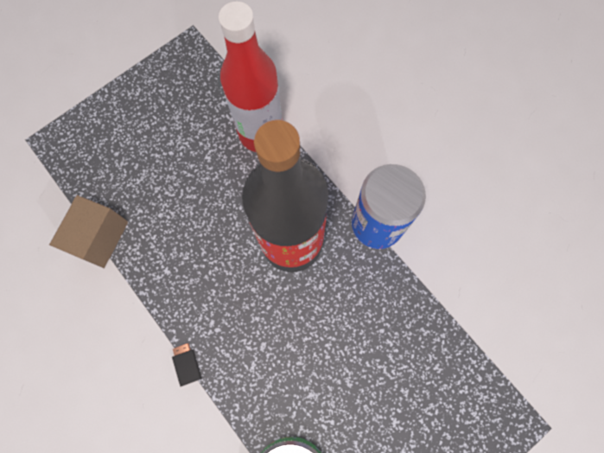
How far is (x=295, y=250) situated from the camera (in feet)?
1.562

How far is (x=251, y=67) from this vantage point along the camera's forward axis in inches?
18.78

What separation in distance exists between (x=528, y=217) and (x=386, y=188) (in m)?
0.231

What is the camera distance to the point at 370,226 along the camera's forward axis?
0.527 meters

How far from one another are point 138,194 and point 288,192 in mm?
323

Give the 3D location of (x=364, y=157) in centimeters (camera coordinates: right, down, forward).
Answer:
(8.1, -9.0, 63.9)

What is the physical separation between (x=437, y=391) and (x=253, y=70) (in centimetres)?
40.5

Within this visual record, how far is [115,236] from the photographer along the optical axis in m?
0.600

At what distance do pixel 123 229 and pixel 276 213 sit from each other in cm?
29.8

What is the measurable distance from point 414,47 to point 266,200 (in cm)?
41.2

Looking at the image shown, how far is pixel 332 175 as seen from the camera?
634 millimetres

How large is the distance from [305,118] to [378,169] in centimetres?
18.8

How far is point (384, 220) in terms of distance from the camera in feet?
1.613

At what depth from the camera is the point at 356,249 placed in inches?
23.92

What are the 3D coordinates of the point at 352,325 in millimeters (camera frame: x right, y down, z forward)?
(60, 117, 585)

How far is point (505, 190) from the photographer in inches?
24.63

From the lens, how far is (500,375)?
0.569 meters

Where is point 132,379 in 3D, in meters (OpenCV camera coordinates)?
(-0.197, 0.177, 0.574)
